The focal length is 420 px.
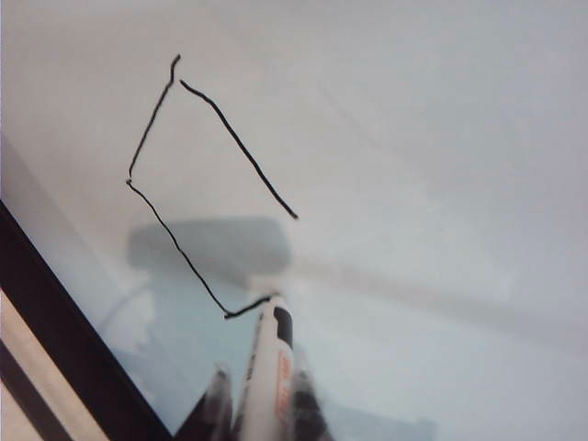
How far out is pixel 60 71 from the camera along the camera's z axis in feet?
0.761

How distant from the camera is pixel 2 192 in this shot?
1.138 ft

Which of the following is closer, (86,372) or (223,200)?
(223,200)

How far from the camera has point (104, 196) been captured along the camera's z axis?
254 mm

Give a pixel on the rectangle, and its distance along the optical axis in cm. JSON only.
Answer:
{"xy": [185, 184], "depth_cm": 20.5}

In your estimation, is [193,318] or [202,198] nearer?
[202,198]

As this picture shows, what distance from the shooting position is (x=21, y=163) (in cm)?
30.4

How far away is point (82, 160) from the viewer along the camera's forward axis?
25.3 cm

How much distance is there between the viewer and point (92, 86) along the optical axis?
22.0 cm

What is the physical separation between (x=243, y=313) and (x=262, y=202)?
0.068 m

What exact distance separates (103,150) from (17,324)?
186mm

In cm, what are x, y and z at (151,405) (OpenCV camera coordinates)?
(-11.5, 14.5, 32.7)

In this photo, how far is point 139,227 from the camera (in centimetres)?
24.3

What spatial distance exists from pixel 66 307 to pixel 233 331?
19.2cm

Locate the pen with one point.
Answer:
[268, 368]

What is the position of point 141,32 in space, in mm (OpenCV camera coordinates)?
(-70, -83, 186)

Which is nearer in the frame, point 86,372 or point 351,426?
point 351,426

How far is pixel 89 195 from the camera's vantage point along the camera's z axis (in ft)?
0.865

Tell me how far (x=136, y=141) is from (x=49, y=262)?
0.622ft
